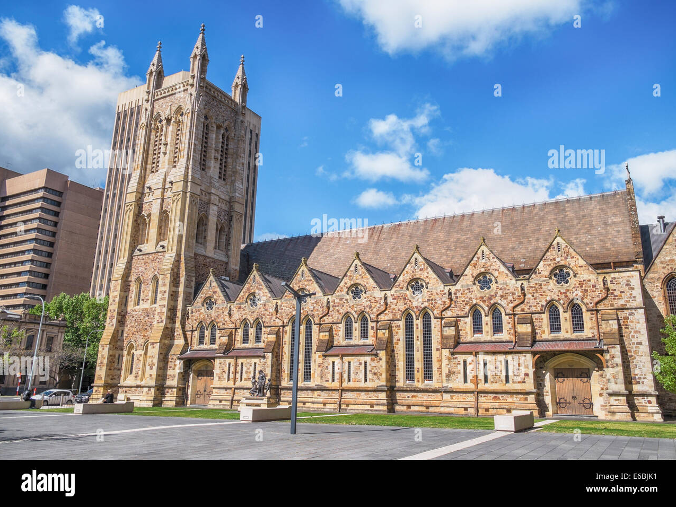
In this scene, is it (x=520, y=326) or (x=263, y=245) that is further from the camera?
(x=263, y=245)

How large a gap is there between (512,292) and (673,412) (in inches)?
454

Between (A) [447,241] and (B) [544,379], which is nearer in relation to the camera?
(B) [544,379]

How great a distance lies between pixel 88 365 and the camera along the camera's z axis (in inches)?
2814

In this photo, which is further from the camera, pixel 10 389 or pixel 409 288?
pixel 10 389

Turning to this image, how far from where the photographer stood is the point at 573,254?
3202 cm

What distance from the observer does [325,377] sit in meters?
37.8

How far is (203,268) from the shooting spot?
49909 mm

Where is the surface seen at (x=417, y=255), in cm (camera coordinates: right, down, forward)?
(586, 18, 3739)

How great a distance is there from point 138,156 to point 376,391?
36.3m

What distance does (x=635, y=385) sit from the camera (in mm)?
28877

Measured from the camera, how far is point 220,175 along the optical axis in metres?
54.6

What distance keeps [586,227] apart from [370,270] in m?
16.3

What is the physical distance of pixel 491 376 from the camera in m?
32.1

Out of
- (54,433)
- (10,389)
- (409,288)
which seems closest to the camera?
(54,433)

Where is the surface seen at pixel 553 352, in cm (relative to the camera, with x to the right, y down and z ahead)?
(1315, 608, 3095)

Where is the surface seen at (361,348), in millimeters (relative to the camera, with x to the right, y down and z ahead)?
(1742, 6951, 37026)

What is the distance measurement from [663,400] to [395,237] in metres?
23.9

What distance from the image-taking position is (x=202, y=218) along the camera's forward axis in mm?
51349

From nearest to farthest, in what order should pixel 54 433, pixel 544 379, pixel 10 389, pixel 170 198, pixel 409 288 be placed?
1. pixel 54 433
2. pixel 544 379
3. pixel 409 288
4. pixel 170 198
5. pixel 10 389

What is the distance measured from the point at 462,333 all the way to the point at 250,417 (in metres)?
16.4

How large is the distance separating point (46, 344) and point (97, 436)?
6729 cm
